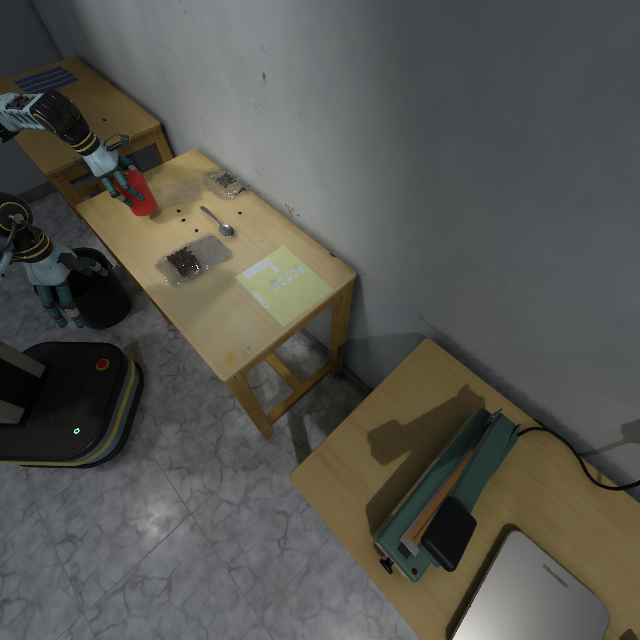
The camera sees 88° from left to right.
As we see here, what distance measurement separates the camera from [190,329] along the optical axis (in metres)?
0.81

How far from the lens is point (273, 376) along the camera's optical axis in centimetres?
148.4

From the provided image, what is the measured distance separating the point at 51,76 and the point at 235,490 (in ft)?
6.38

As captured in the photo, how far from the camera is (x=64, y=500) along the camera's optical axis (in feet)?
4.05

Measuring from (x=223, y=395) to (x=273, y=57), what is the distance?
3.937 feet

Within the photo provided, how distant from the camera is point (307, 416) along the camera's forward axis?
1.39 metres

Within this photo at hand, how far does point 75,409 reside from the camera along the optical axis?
116.3 centimetres

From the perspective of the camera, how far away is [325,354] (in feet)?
5.01

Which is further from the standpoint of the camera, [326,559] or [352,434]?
[326,559]

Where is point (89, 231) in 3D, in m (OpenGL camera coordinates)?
(-1.357, 0.521, -1.951)

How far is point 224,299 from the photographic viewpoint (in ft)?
2.79

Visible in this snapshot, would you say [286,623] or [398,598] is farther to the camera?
[286,623]

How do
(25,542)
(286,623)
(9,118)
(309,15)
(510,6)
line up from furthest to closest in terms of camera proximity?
(25,542) → (286,623) → (9,118) → (309,15) → (510,6)

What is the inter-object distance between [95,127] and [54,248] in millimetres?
977

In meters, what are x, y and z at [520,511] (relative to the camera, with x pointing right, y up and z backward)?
(0.368, -0.351, -0.608)

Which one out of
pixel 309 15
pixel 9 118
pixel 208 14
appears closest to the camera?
pixel 309 15

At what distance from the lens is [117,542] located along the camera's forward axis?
45.92 inches

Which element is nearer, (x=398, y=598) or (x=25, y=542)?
(x=398, y=598)

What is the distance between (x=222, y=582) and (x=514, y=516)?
3.262 feet

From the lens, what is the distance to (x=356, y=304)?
1.02 meters

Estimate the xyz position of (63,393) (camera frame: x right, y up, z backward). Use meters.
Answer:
(-0.923, -0.265, -1.192)

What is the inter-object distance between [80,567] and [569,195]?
1.67 meters

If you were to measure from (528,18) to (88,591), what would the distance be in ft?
5.70
